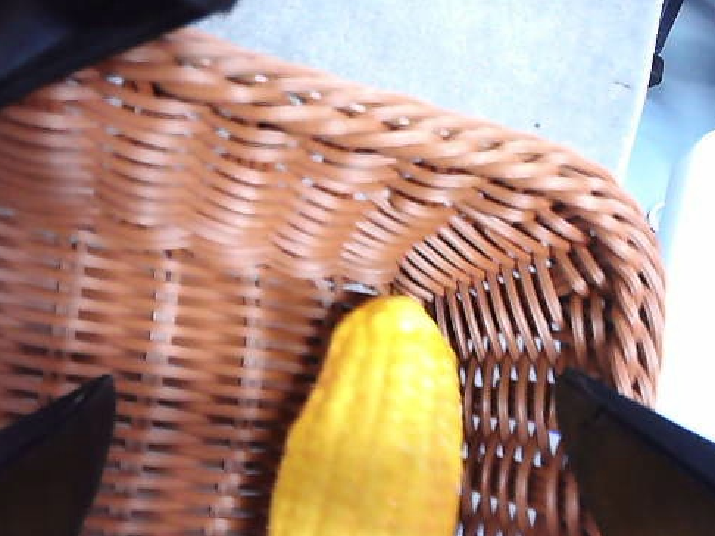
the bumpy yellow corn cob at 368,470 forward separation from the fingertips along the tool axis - 0.017 m
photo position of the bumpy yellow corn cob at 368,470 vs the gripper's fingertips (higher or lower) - lower
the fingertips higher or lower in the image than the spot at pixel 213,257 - lower
